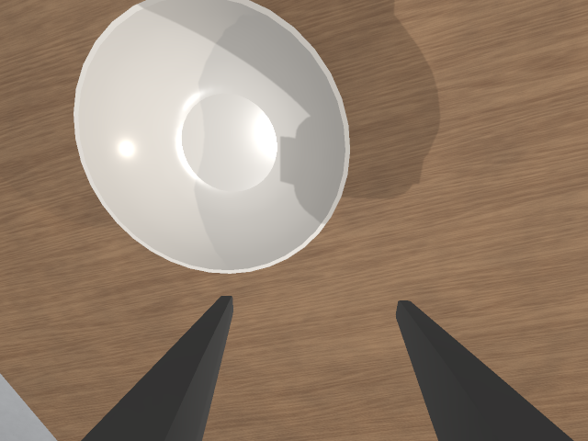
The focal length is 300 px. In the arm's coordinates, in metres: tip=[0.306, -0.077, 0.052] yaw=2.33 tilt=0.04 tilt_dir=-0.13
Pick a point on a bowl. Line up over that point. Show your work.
Bowl: at (211, 132)
Going straight down, the gripper lands at: (312, 198)
Offset right in the image ≈ -0.080 m
Offset up in the image ≈ 0.043 m
Image right, in the arm's axes = (cos(yaw), sin(yaw)) = (cos(2.33), sin(2.33)) = (-0.688, 0.725)
Image up, in the arm's axes = (-sin(yaw), cos(yaw)) = (-0.725, -0.688)
Move = offset right × image right + offset up × image up = -0.080 × (-0.688, 0.725) + 0.043 × (-0.725, -0.688) = (0.024, -0.088) m
Target = tip + move = (0.306, -0.077) + (0.024, -0.088) = (0.330, -0.165) m
Distance to move = √(0.024² + (-0.088)²) = 0.091 m
Lined up before the move (within 0.02 m)? 0.091 ≥ 0.02, so no
